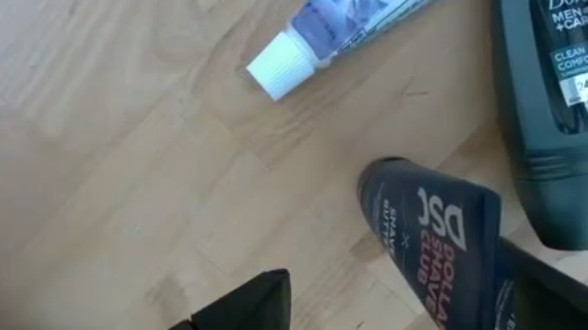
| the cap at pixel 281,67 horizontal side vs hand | left |
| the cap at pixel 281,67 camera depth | 14.2 cm |
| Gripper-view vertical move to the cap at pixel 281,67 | up |
